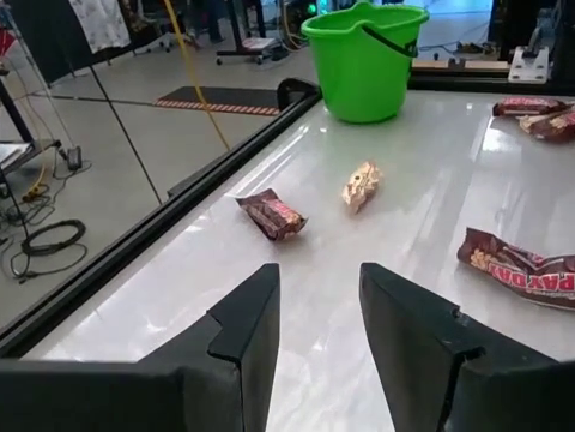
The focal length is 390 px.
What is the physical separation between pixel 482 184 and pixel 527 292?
0.161 m

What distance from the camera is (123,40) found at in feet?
16.991

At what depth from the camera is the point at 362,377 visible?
0.246 m

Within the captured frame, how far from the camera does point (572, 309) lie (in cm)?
26.5

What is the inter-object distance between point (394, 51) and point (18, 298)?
5.759ft

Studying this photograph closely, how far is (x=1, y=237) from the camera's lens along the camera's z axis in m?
2.007

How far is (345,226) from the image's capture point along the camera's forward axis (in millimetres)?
376

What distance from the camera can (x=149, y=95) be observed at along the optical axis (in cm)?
371.8

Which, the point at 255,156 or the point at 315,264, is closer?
the point at 315,264

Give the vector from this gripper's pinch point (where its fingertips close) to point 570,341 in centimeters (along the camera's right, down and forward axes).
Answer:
(17.2, 6.0, 13.8)

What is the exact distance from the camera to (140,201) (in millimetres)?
2118

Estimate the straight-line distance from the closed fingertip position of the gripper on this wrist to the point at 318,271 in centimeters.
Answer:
22.3

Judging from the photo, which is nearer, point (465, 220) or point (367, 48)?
point (465, 220)

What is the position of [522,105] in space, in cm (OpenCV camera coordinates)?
(30.4, -14.3, 50.1)

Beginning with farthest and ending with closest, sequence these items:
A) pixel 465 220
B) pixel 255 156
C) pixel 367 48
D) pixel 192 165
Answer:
pixel 192 165, pixel 255 156, pixel 367 48, pixel 465 220

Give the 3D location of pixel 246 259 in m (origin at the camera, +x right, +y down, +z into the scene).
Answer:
(-0.038, 0.040, 0.354)

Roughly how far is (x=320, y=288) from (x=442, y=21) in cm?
437.9

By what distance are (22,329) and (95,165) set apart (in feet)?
8.472

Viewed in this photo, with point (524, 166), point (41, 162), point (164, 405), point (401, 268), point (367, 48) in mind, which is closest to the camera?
point (164, 405)

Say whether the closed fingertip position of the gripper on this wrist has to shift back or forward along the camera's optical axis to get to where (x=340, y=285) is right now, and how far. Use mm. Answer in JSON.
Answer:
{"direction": "forward", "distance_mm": 204}

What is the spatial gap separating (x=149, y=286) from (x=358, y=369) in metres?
0.195

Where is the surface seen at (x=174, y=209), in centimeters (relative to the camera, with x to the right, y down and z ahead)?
(-12.2, -0.7, 41.9)

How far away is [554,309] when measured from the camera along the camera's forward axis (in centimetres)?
26.9

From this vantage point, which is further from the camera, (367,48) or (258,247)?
(367,48)

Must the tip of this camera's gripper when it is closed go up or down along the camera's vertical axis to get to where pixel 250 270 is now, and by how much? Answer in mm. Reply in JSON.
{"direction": "down", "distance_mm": 28}

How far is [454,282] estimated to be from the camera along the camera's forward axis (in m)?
0.301

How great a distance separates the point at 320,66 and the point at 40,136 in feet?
10.505
